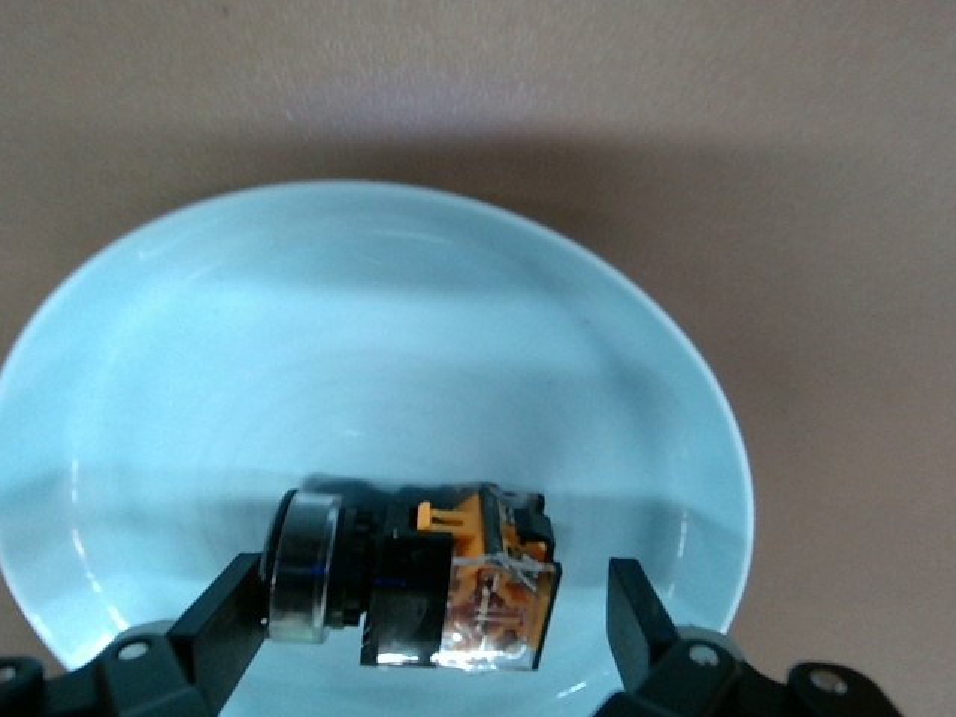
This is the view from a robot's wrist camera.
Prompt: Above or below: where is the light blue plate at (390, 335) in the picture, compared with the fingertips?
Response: above

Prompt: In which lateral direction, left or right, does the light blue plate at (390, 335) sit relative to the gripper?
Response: left

